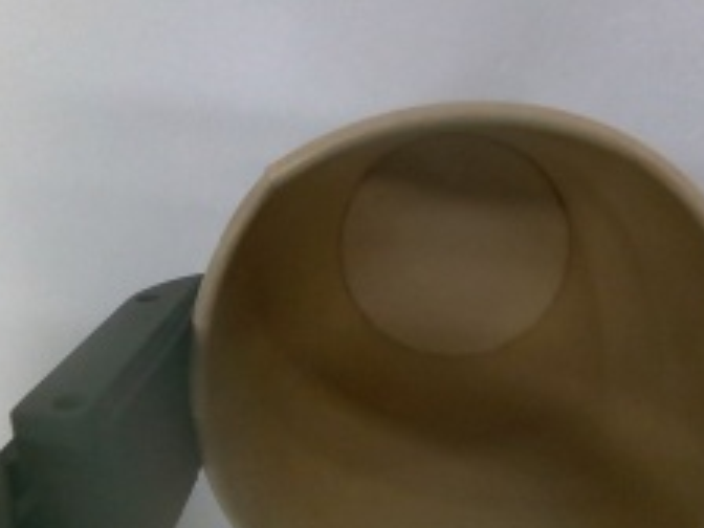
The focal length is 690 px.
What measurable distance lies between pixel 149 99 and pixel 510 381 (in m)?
0.107

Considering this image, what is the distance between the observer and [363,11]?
154 millimetres

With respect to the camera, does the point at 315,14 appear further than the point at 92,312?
No

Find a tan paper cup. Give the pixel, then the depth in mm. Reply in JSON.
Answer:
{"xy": [476, 523], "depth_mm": 107}

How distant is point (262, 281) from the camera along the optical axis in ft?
0.333

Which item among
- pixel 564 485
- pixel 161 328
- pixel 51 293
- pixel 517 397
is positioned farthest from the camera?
pixel 51 293

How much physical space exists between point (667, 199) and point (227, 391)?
61 mm

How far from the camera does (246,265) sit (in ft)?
0.300

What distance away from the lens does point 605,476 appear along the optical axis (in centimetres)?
10.5

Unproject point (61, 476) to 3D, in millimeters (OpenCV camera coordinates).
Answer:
(-28, 20, 67)

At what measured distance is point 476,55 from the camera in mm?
154

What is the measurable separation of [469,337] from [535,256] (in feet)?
0.085

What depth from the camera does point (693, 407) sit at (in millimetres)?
91

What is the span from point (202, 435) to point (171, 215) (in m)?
0.094

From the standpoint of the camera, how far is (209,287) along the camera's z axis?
0.273ft

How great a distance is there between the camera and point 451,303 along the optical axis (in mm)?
165

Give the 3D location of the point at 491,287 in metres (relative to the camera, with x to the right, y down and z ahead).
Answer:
(0.034, 0.006, 0.163)
